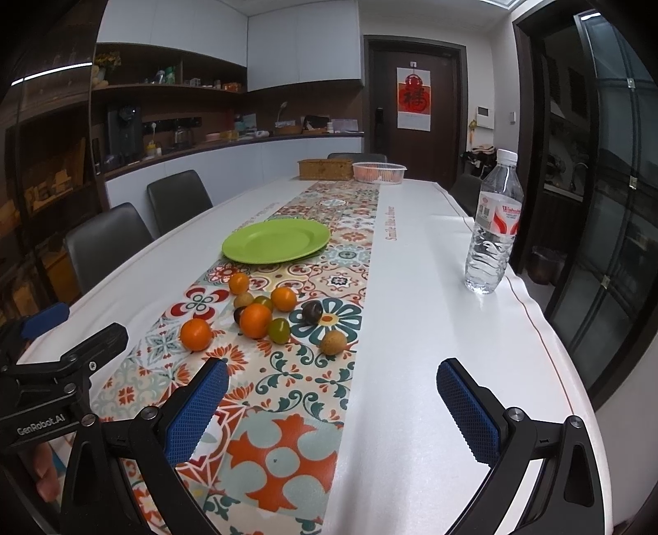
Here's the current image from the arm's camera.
Q: Tell me the distance from the viewpoint to pixel (153, 183). Roughly is fine.
A: Around 933 mm.
Q: what is distance of pixel (478, 379) to the camera
Roughly is fine.
A: Around 225 mm.
Q: how far away is pixel (262, 164) from the camera in this shot
Roughly is fine.
A: Around 2012 mm.
Q: Which is more close to camera, pixel (508, 152) or pixel (281, 280)?
A: Pixel (508, 152).
Q: How far off is pixel (402, 336) from whoever took this picture? Roughly is fine.
A: Around 287 mm.
Q: the depth at pixel (379, 151)? Roughly is fine.
A: Around 2251 mm.
